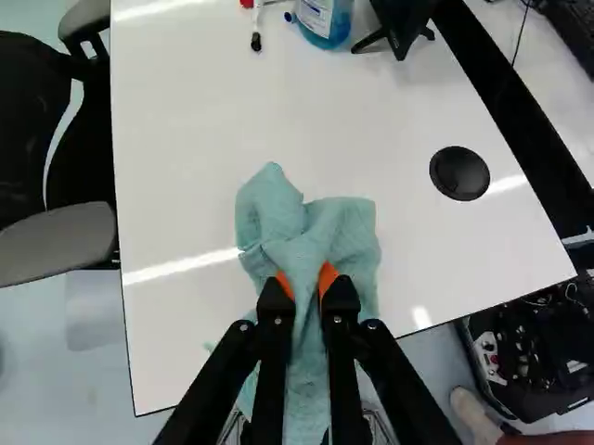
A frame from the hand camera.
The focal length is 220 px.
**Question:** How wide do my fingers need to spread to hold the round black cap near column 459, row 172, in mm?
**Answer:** 90

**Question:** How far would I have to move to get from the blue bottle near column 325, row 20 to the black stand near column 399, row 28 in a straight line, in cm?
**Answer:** 11.6

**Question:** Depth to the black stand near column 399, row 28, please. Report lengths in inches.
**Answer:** 12.1

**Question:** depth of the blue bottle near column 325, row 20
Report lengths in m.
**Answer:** 0.343

